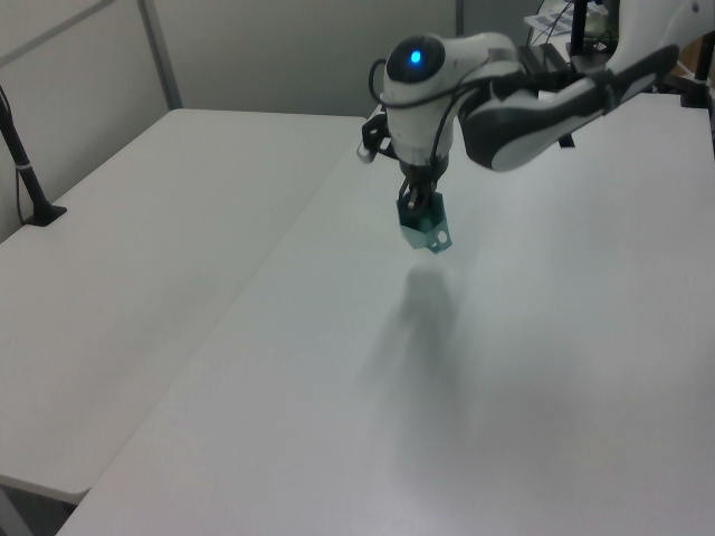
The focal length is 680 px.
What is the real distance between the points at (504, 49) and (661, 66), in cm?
18.1
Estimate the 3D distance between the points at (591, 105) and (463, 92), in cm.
15.1
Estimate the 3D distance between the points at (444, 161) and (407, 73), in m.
0.206
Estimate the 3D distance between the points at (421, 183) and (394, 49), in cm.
24.2
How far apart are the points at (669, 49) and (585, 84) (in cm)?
9.8
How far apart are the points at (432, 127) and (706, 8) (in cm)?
33.4
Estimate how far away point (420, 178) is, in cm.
99.1
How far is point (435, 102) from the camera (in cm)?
82.4
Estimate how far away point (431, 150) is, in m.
0.914
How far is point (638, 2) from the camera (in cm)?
77.8
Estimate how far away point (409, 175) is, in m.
0.998
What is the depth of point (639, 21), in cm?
77.4
